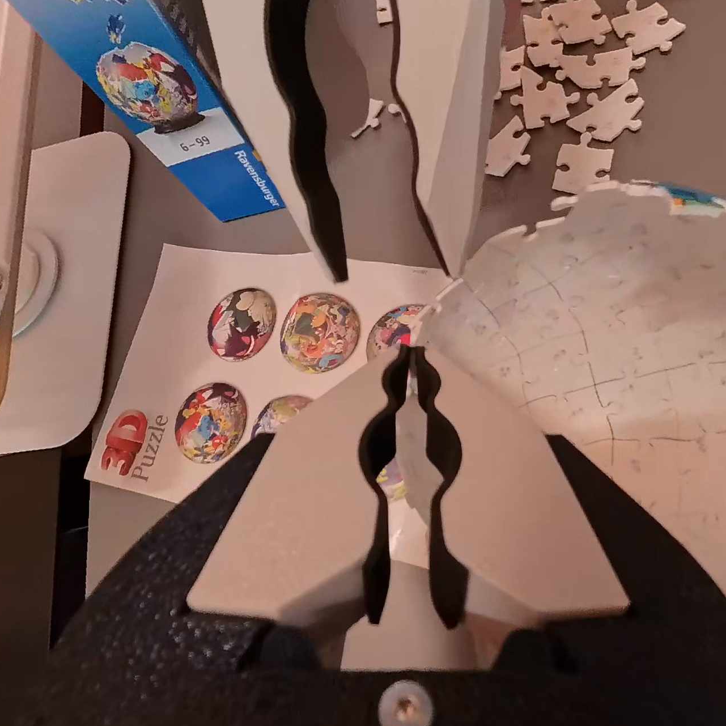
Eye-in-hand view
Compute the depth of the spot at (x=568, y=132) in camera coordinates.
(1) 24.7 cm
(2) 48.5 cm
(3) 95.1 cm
(1)
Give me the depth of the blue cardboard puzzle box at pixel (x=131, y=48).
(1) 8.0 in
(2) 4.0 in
(1)
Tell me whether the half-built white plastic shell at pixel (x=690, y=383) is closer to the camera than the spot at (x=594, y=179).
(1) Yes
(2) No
(1)
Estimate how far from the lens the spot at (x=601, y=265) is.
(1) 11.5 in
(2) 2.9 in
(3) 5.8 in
(3)
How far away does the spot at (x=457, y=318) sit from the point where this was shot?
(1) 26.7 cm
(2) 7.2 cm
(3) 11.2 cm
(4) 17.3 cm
(4)
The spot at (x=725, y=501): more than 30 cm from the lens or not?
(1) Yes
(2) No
(2)
